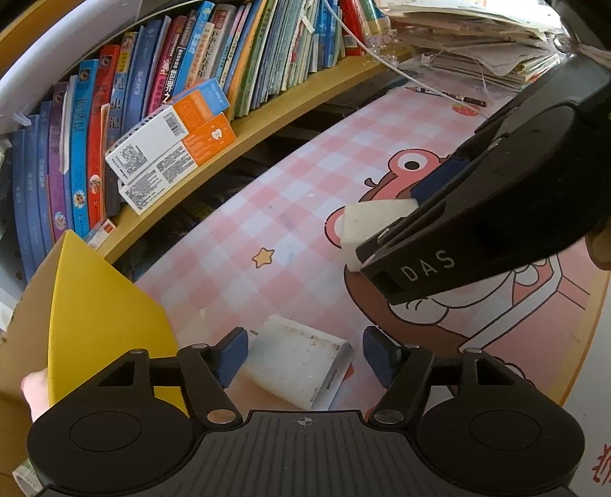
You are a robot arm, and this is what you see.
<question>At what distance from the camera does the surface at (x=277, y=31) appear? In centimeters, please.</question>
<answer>29.8 cm.</answer>
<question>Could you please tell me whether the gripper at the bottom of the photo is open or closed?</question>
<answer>It is open.</answer>
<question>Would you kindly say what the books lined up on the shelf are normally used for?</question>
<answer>Books are normally used for reading.</answer>
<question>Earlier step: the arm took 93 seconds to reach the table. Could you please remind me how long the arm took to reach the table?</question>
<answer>The arm took 93 seconds to reach the table.</answer>
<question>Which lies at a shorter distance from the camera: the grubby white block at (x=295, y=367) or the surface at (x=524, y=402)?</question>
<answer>The surface at (x=524, y=402).</answer>
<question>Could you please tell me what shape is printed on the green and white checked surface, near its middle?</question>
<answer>A star, but the checks are pink and white.</answer>
